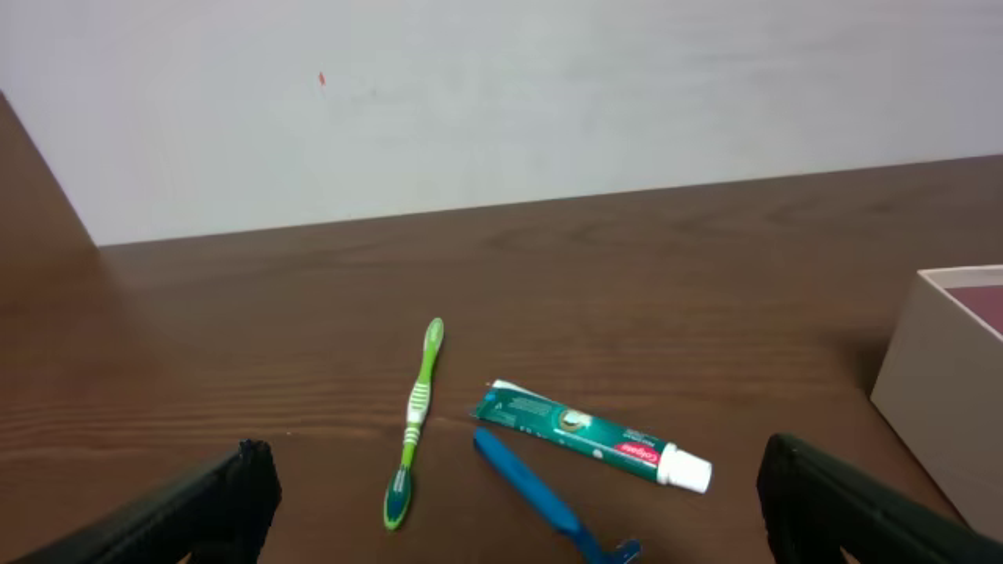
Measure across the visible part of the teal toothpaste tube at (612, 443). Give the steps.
True size ≈ 13.9 cm
Endpoints: (484, 396), (708, 478)
Size in the image = √((708 - 484)² + (478 - 396)²) = 239 px
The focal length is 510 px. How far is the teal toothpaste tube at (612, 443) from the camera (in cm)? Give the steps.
Distance from the camera = focal length · true size / size in the image = 510 · 13.9 / 239 = 29.7 cm
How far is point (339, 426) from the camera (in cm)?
33.4
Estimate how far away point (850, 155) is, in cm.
58.1
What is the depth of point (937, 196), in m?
0.515
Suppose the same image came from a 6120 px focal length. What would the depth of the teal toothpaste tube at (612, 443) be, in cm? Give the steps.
Distance from the camera = focal length · true size / size in the image = 6120 · 13.9 / 239 = 355.9 cm
